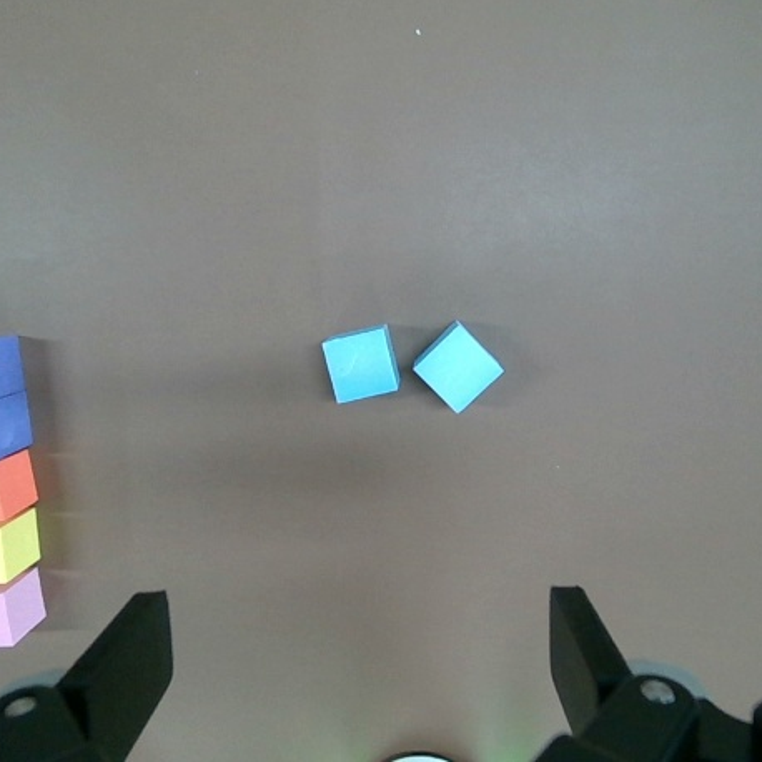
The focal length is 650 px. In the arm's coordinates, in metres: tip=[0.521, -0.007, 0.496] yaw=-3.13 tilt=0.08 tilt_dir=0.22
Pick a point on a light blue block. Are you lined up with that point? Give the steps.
Light blue block: at (456, 366)
Going straight down, the gripper lands at: (425, 365)
Error right in the picture ≈ 0.029 m
Error up in the picture ≈ -0.001 m
Picture right, in the arm's axes = (cos(yaw), sin(yaw)) = (cos(-3.13), sin(-3.13)) = (-1.000, -0.012)
Picture up, in the arm's axes = (-sin(yaw), cos(yaw)) = (0.012, -1.000)
Move = error right × picture right + error up × picture up = 0.029 × (-1.000, -0.012) + (-0.001) × (0.012, -1.000) = (-0.029, 0.001) m
New position = tip + move = (0.521, -0.007) + (-0.029, 0.001) = (0.492, -0.006) m
Length of the move = √((-0.029)² + 0.001²) = 0.029 m
Lined up (within 0.02 m)? 0.029 ≥ 0.02, so no
